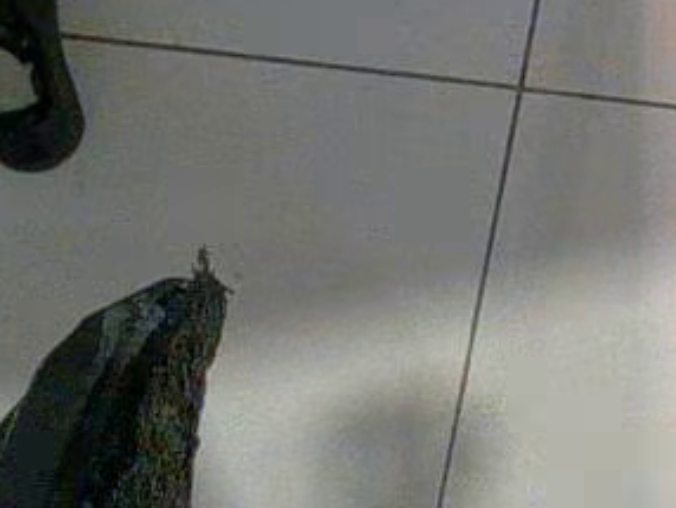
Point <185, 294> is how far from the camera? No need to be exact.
roughly 10 centimetres
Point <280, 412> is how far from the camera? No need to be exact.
roughly 68 centimetres
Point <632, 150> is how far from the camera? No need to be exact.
roughly 65 centimetres
